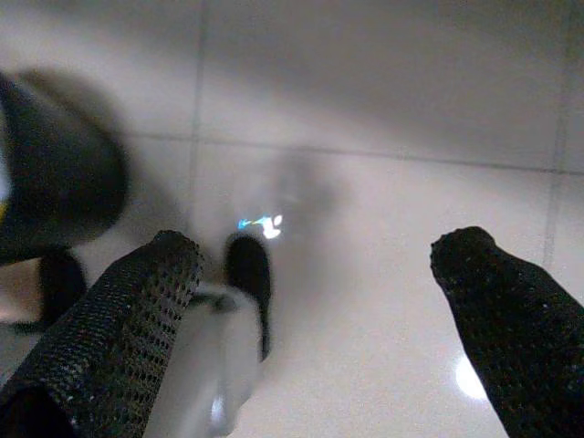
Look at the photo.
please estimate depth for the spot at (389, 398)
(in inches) 22.5 in
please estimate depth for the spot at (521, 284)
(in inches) 2.7 in
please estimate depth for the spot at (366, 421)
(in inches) 22.6 in
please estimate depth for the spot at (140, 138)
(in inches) 22.0 in
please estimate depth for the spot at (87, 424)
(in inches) 2.1 in
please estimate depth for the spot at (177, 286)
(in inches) 3.4 in
